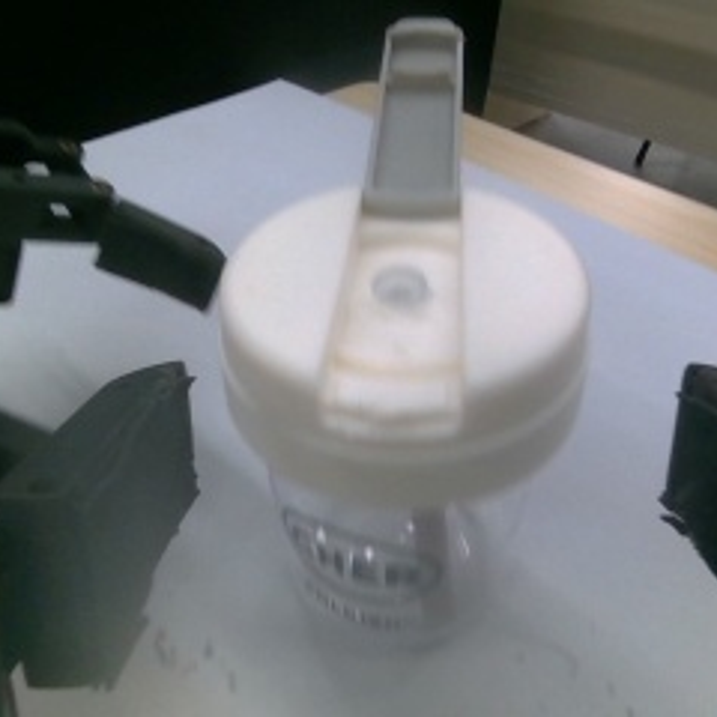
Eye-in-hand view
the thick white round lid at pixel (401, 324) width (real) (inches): 2.7
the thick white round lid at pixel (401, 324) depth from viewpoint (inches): 4.9
